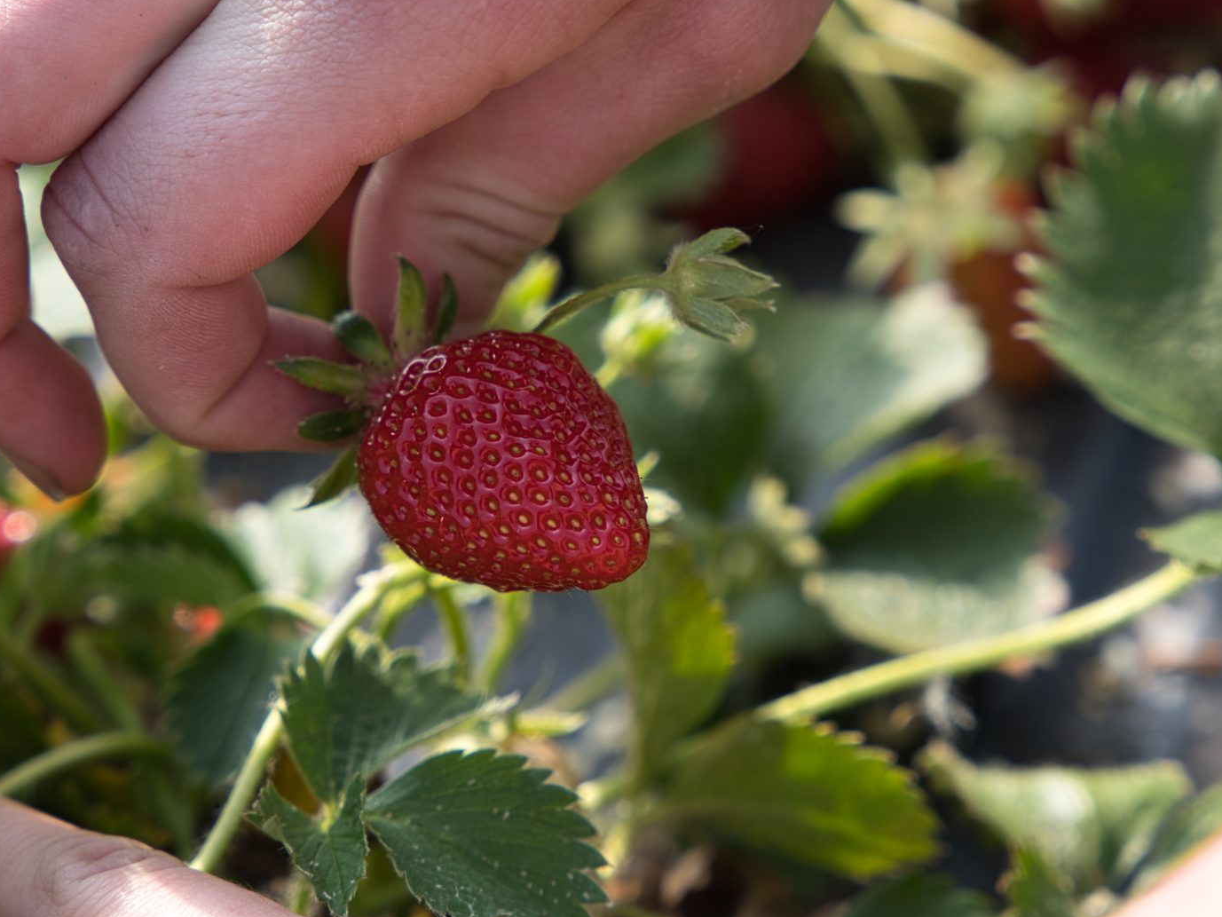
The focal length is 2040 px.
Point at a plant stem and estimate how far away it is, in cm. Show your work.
Position in the image: (980, 652)
Opposite edges: (752, 715), (1193, 580)
Size in pixels = √((1193 - 752)² + (715 - 580)²) = 461 px
Actual size ≈ 5.6 cm
Distance = focal length · actual size / size in pixels = 2040 · 5.6 / 461 = 24.8 cm
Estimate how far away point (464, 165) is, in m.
0.222
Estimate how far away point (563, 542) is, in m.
0.201
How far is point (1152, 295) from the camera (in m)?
0.256
